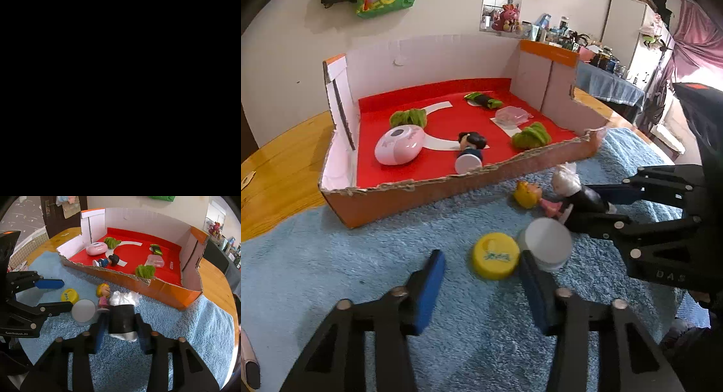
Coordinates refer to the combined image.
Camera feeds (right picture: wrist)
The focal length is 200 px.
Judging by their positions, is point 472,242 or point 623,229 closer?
point 623,229

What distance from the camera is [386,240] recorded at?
0.130 m

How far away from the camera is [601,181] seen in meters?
0.193

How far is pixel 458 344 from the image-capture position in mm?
91

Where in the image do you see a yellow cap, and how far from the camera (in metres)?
[496,255], 0.121 metres

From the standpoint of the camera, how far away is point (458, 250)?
131mm

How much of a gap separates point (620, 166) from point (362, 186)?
0.980ft

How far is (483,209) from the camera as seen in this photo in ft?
0.514

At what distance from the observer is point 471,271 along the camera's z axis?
122mm

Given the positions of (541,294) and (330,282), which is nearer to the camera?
(541,294)

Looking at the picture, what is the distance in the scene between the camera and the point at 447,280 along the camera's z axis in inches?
4.61

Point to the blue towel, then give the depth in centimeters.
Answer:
(354, 271), 11.0 centimeters

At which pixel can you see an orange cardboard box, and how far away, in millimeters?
[404,204], 135 millimeters

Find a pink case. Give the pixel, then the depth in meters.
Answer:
[399,145], 0.161 meters

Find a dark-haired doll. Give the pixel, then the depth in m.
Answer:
(470,150), 0.163 m

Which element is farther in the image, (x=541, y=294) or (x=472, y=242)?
(x=472, y=242)

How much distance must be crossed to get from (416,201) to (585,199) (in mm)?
126

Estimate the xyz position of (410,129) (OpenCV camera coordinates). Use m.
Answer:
(-0.069, -0.065, 0.175)

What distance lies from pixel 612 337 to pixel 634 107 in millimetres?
1709

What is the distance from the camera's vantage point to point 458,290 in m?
0.113

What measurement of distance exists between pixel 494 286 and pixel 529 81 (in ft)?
1.032

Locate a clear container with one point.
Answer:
(511,116)

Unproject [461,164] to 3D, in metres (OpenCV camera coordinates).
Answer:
(-0.016, -0.025, 0.154)
